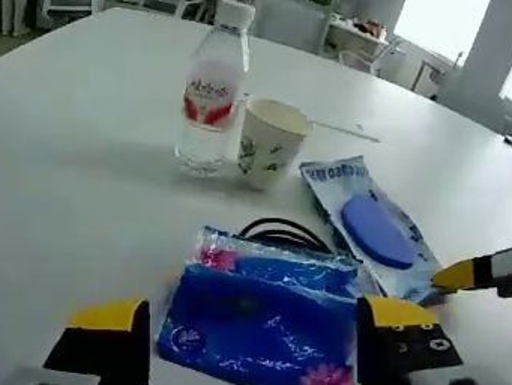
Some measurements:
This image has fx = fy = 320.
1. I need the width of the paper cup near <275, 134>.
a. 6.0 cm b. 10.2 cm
a. 6.0 cm
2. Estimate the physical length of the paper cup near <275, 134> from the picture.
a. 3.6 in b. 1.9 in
a. 3.6 in
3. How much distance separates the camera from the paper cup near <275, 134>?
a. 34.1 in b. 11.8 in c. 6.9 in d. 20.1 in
b. 11.8 in
